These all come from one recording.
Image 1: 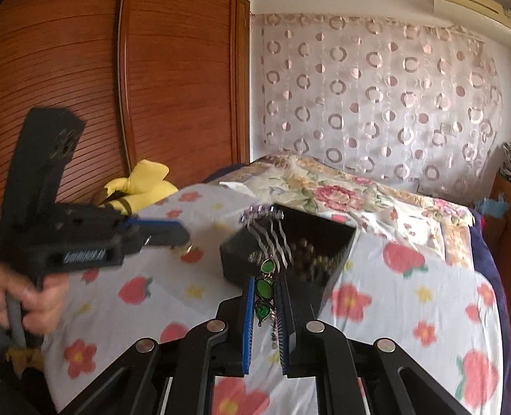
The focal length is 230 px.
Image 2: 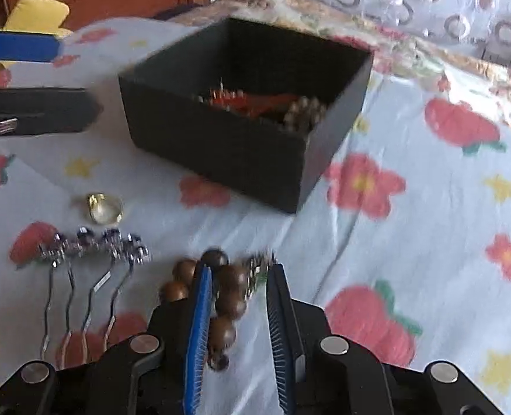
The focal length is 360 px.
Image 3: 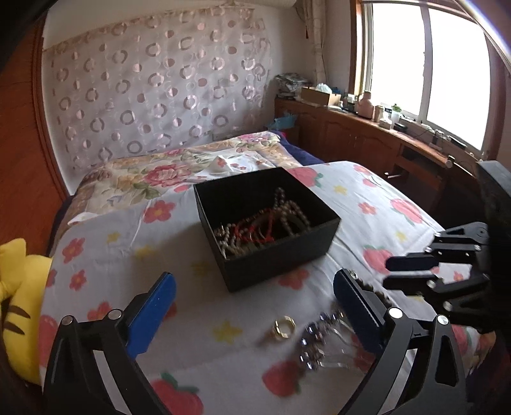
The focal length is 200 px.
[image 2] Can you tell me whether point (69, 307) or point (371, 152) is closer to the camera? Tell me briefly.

I'd say point (69, 307).

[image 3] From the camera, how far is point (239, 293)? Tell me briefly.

The camera is 18.7 cm from point (239, 293).

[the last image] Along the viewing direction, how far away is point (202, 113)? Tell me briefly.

Point (202, 113) sits about 173.4 cm away.

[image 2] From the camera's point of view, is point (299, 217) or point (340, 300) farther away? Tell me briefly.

Point (299, 217) is further away.

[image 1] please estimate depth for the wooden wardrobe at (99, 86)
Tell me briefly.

Its depth is about 63.1 cm.

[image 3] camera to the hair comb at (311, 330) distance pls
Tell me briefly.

The hair comb at (311, 330) sits about 14.7 cm away.

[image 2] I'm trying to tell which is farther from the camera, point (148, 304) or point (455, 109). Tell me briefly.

Looks like point (455, 109).

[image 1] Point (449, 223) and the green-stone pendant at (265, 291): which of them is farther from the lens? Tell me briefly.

My answer is point (449, 223).

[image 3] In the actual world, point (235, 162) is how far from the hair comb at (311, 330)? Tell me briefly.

My estimate is 99.2 cm.

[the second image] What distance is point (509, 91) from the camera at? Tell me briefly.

Point (509, 91) sits about 89.1 cm away.

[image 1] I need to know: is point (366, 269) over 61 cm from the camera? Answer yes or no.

no

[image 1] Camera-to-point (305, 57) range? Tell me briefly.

About 174.3 cm.

